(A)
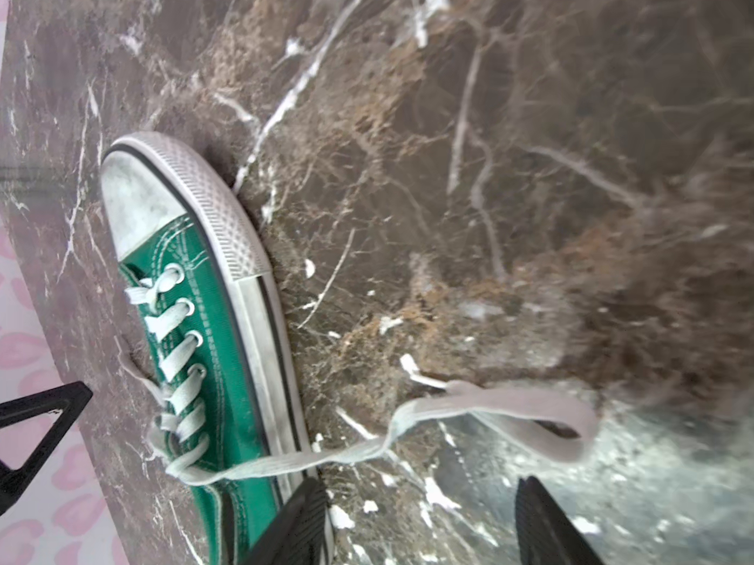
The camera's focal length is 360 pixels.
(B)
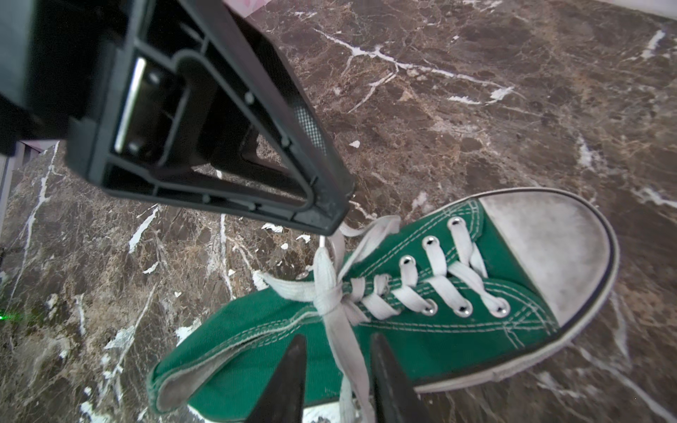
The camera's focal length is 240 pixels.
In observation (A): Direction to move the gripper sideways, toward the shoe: left.
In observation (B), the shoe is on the right.
